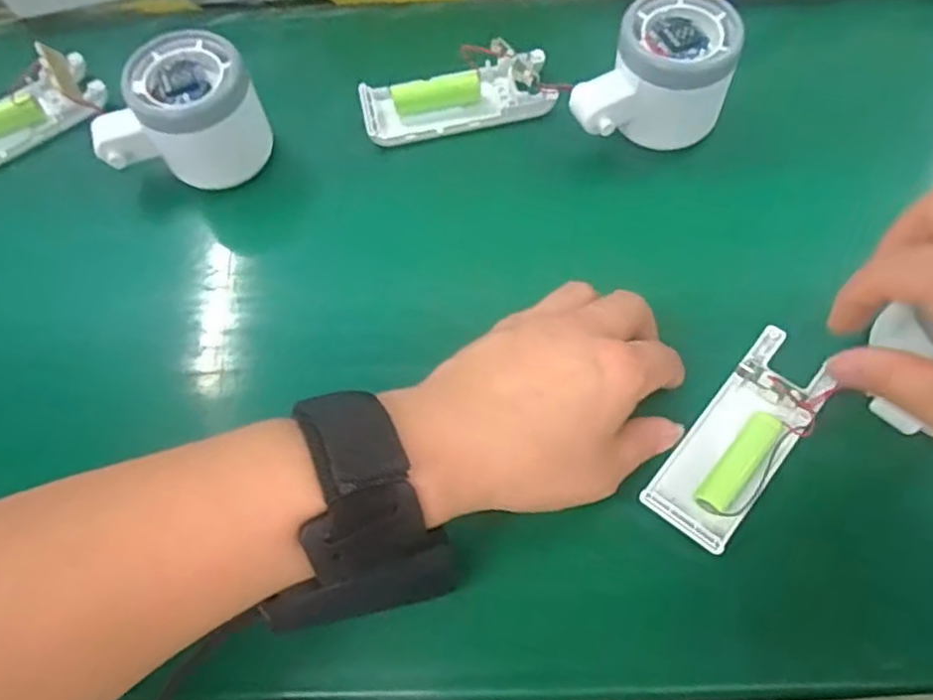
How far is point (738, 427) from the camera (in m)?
0.281
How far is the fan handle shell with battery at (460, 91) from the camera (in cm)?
36.4
